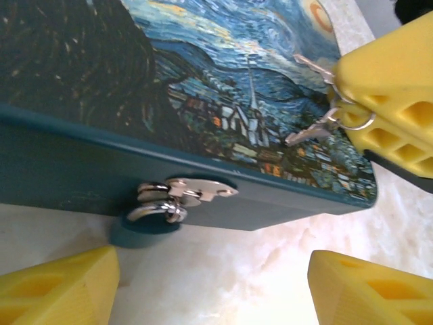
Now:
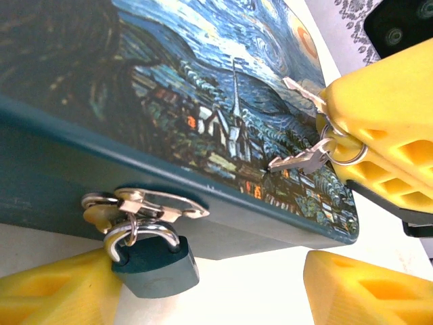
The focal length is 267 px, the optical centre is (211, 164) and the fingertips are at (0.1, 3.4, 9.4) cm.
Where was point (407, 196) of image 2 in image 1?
[422, 163]
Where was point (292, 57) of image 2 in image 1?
[305, 39]
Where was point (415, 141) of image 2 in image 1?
[415, 104]
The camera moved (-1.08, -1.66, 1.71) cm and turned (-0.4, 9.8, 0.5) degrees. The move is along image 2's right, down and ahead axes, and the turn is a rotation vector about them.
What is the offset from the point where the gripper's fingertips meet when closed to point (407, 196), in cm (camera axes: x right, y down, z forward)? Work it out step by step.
Same point in image 1: (422, 163)
Lens distortion: small
Corrected for the turn = (422, 163) rotated by (0.4, -9.8, -0.5) degrees = (356, 160)
Parallax in x = 356 - 407 = -51 px
Pixels from centre = 356 - 211 = 145 px
Depth = (focal length * move right - pixels from centre * move ahead) / parallax = (267 * (-1.08) - 145 * 1.71) / (-51) = (-288.36 - 247.95) / (-51) = -536.31 / (-51) = 10.5 cm
Right of the camera = (x - centre x) * depth / focal length = (407 - 211) * 10.5 / 267 = 7.7 cm
Down from the camera = (y - centre y) * depth / focal length = (196 - 164) * 10.5 / 267 = 1.3 cm
Offset = (right, down, depth) - fingertips = (7.7, 1.3, 10.5) - (0.1, 3.4, 9.4) = (7.6, -2.1, 1.1) cm
If I closed now, would that point be between the fingertips? no
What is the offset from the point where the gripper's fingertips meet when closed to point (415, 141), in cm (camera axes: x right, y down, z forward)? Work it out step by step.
Same point in image 1: (415, 104)
Lens distortion: small
Corrected for the turn = (415, 104) rotated by (0.4, -9.8, -0.5) degrees = (350, 107)
Parallax in x = 350 - 415 = -65 px
Pixels from centre = 350 - 211 = 139 px
Depth = (focal length * move right - pixels from centre * move ahead) / parallax = (267 * (-1.08) - 139 * 1.71) / (-65) = (-288.36 - 237.69) / (-65) = -526.05 / (-65) = 8.1 cm
Right of the camera = (x - centre x) * depth / focal length = (415 - 211) * 8.1 / 267 = 6.2 cm
Down from the camera = (y - centre y) * depth / focal length = (141 - 164) * 8.1 / 267 = -0.7 cm
Offset = (right, down, depth) - fingertips = (6.2, -0.7, 8.1) - (0.1, 3.4, 9.4) = (6.1, -4.1, -1.3) cm
If I closed now, would that point be between the fingertips? no
